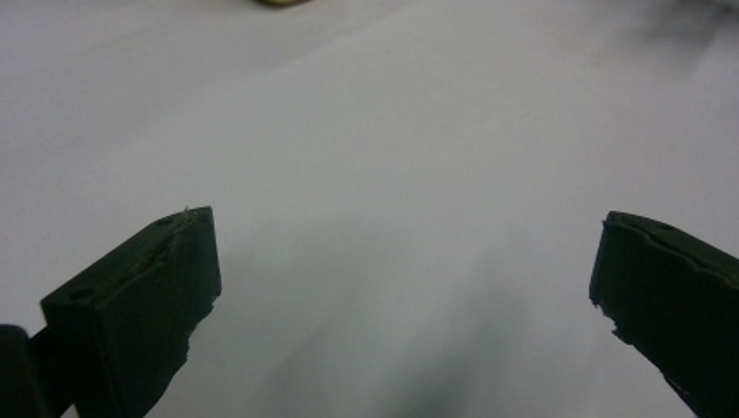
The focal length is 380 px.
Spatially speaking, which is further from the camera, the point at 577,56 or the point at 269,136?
the point at 577,56

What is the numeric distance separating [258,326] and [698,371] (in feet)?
0.376

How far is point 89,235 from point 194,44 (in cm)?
13.4

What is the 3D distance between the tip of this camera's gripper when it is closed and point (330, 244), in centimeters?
4.8

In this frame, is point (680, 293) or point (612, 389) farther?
point (612, 389)

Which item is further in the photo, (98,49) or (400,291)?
(98,49)

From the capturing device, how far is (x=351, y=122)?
19.4 centimetres

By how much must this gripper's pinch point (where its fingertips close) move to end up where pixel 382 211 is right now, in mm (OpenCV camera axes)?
(-4, -1, 51)

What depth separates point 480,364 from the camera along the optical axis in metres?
0.129

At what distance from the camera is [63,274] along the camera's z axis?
0.132 meters

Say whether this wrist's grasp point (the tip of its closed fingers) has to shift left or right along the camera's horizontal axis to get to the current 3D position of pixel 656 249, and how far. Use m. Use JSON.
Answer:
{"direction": "right", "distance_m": 0.044}

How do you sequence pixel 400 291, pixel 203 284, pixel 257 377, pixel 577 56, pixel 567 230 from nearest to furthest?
pixel 203 284 → pixel 257 377 → pixel 400 291 → pixel 567 230 → pixel 577 56

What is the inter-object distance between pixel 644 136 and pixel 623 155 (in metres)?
0.026

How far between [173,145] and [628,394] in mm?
206

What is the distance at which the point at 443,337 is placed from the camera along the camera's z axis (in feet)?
0.436

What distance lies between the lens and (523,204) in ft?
0.568

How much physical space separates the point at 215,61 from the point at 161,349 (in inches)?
7.49

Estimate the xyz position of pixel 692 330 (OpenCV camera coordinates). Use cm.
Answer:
(5.6, 2.1, 6.5)

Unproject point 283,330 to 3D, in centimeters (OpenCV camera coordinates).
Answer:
(-2.9, 4.1, 12.9)

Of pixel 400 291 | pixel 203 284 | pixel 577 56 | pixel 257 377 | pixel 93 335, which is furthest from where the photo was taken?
pixel 577 56

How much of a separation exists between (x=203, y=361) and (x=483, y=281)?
0.104m

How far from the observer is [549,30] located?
0.276 m

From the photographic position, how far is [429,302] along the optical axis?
0.461 ft

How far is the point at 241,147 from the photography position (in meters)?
0.177

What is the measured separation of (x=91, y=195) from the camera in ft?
0.501

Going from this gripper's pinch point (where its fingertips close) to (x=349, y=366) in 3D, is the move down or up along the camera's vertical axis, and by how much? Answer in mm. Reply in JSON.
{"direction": "down", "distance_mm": 50}

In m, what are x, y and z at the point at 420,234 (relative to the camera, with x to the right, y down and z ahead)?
(0.021, 0.010, 0.158)
